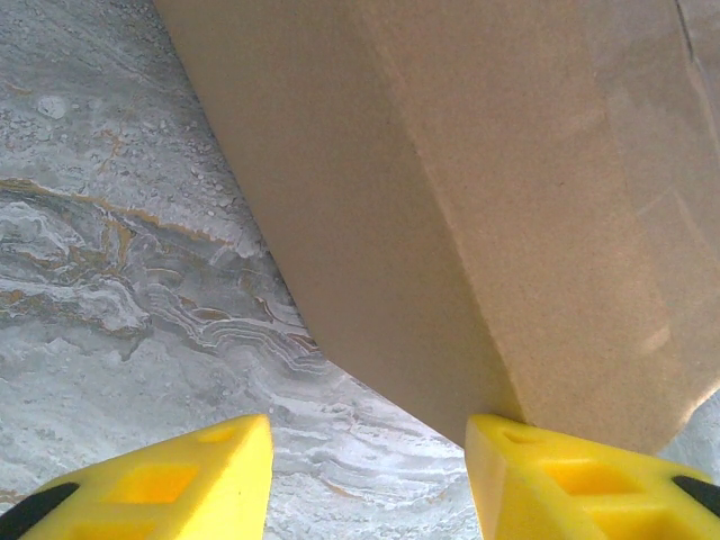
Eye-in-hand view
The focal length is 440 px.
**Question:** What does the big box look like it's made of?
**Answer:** It looks like it's made of cardboard.

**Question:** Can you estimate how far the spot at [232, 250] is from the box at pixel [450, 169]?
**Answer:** They're about 160 mm apart.

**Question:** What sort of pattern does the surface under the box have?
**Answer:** It has a marble-like pattern of swirls and wavy veins.

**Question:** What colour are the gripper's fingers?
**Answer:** The gripper's fingers are yellow.

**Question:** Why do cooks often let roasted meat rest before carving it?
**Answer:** Resting helps the meat hold on to its juices when it is cut.

